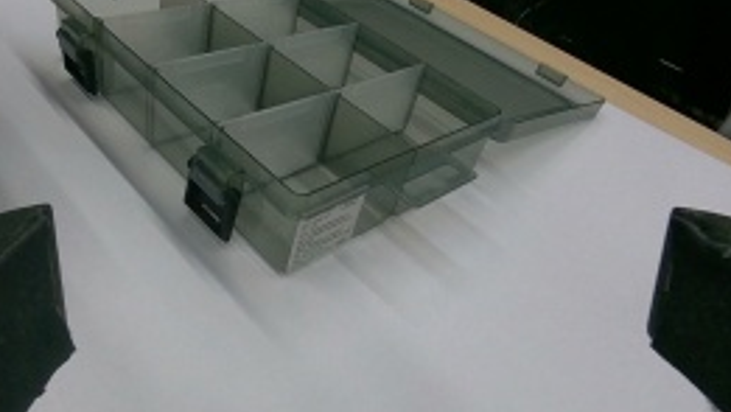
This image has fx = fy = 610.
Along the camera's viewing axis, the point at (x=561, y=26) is 205.6 centimetres out.
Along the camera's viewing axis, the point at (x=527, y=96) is 39.7 centimetres out.
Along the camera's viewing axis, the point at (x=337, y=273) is 24.2 centimetres out.
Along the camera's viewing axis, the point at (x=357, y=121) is 26.4 centimetres out.
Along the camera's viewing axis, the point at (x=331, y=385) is 20.3 centimetres out.
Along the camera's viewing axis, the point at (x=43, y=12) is 34.4 centimetres out.
